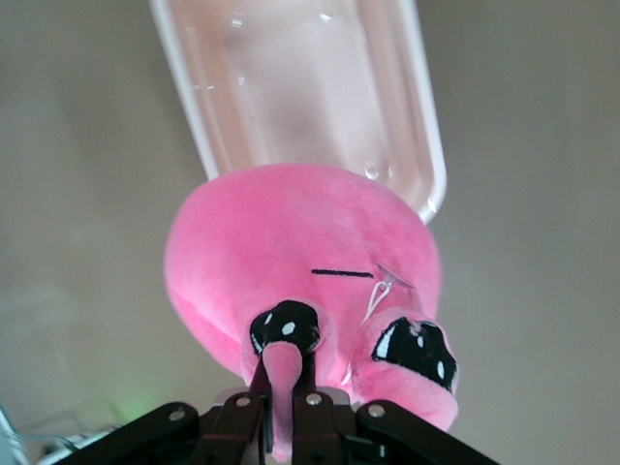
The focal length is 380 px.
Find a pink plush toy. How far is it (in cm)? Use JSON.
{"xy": [294, 261], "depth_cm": 19.0}
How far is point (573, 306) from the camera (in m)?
0.550
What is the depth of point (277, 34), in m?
0.465
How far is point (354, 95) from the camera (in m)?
0.479
